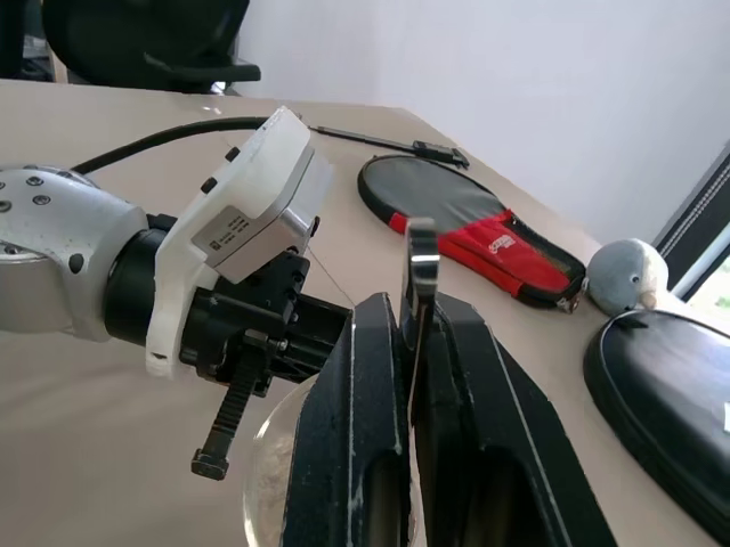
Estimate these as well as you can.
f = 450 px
What's the depth to the spot at (40,414)? In mm, please. -> Approximately 208mm.
Find the depth of the spoon @ (420,263). In mm, please. -> Approximately 66mm.
If you measured straight from the spot at (468,238) to the spot at (638,394) with a ruler, what would you get? In mm, please. -> Approximately 185mm.
Depth estimate for the spot at (291,378), please. In mm, please. -> Approximately 190mm.
Say the depth of the spot at (291,132). In mm, please. -> Approximately 136mm.
